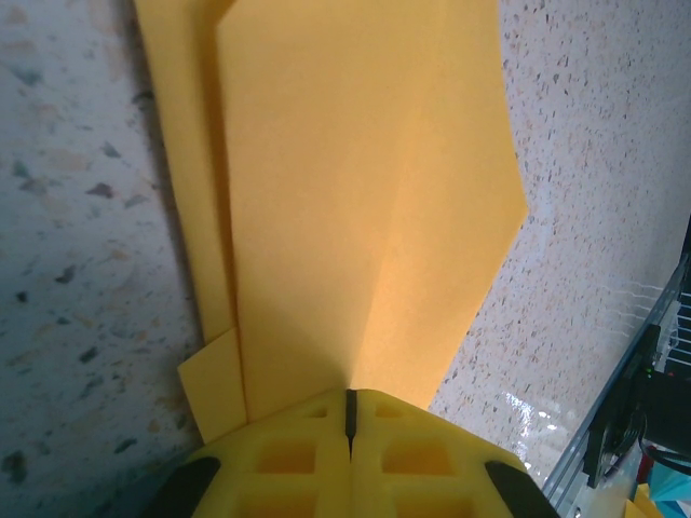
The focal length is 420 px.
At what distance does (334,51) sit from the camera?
0.228 ft

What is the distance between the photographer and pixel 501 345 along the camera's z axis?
0.515 ft

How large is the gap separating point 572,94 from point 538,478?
210 mm

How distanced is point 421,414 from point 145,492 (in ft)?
0.156

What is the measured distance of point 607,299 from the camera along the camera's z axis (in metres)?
0.272

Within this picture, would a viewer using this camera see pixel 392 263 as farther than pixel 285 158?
Yes

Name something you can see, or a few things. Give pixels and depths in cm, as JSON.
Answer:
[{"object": "paper", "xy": [356, 194], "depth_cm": 8.2}]

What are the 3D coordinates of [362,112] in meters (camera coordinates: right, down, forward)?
(0.003, -0.027, 0.078)

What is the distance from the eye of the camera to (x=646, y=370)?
38.4 centimetres

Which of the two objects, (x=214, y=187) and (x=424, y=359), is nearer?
(x=214, y=187)

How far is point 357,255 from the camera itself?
0.085 metres

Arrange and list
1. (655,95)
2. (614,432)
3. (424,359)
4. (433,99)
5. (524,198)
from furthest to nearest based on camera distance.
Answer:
1. (614,432)
2. (655,95)
3. (524,198)
4. (424,359)
5. (433,99)

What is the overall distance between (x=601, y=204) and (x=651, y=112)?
89 mm

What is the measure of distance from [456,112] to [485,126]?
15 millimetres

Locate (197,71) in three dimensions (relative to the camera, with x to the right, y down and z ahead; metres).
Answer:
(-0.020, -0.025, 0.056)

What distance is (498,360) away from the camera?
158mm

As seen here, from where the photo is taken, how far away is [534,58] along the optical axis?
0.128 metres

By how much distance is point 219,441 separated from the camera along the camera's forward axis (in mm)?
68
